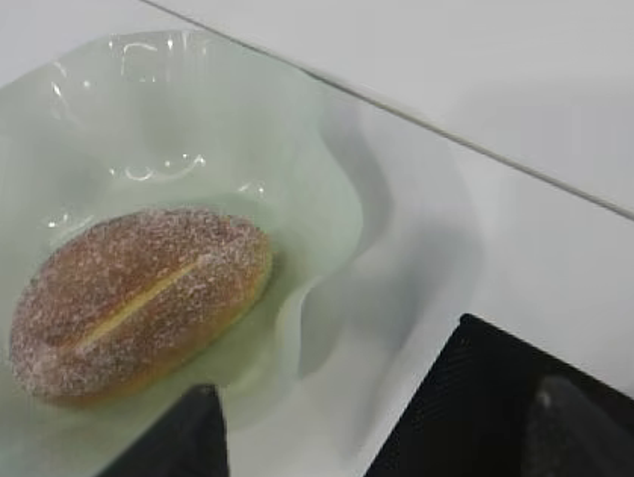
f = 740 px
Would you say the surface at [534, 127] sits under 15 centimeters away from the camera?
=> No.
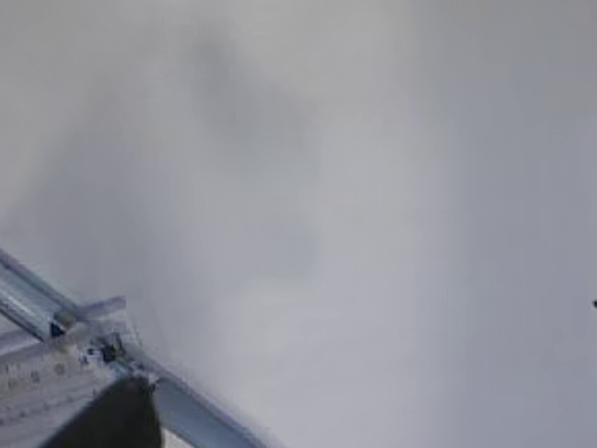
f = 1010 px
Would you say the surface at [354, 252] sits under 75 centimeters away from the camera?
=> Yes.
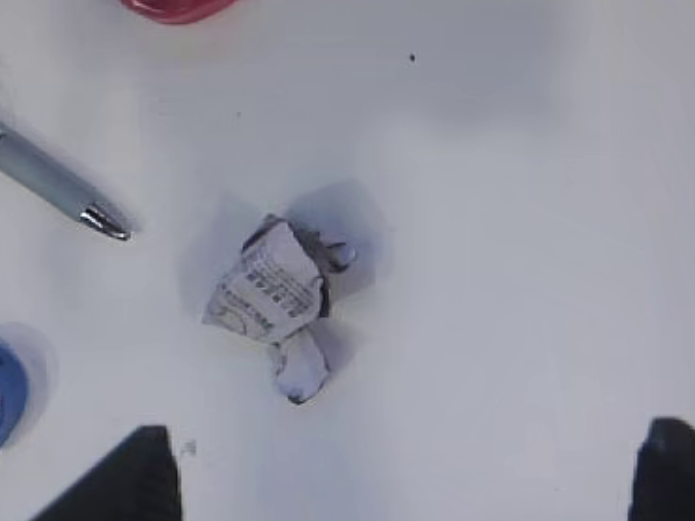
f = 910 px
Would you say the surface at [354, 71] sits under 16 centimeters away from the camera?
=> No.
